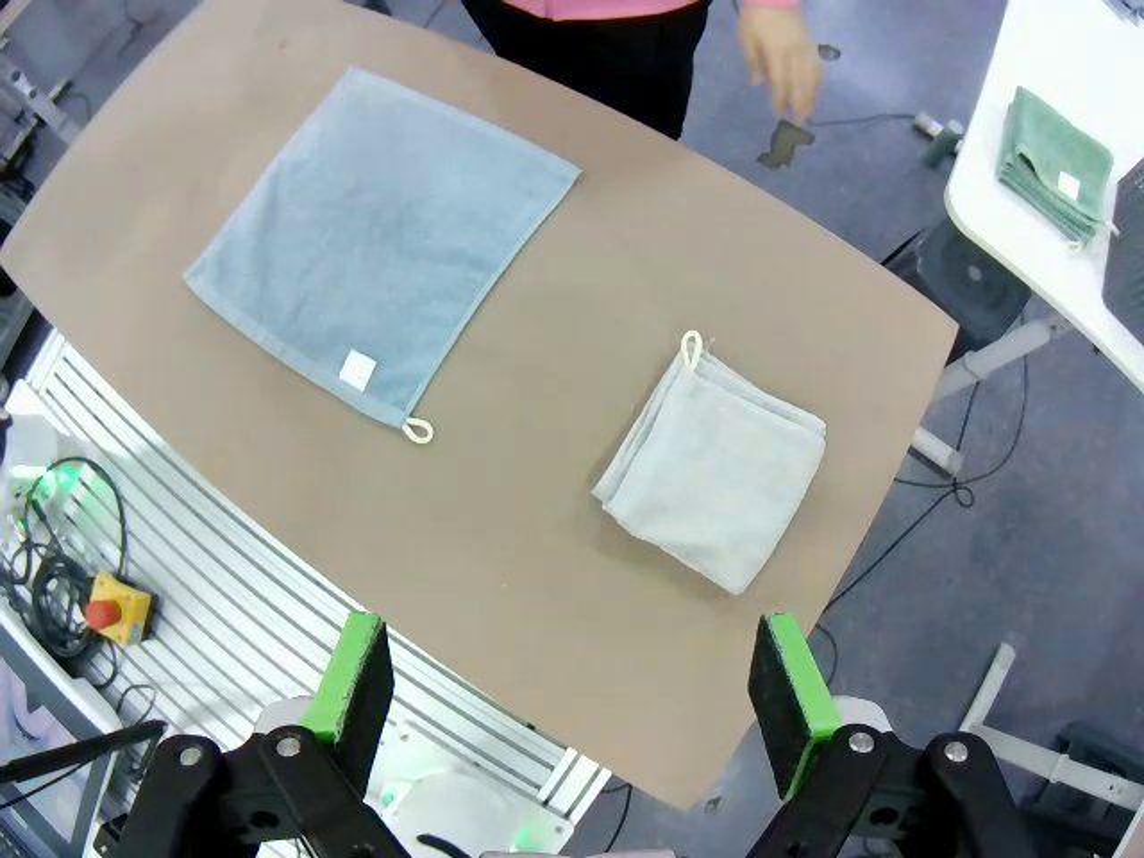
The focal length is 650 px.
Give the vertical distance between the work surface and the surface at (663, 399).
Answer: It's 15 millimetres up.
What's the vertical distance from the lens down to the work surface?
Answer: The camera is at 608 millimetres.
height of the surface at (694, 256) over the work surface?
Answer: It's 0 millimetres up.
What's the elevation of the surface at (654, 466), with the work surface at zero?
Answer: It's 30 millimetres up.
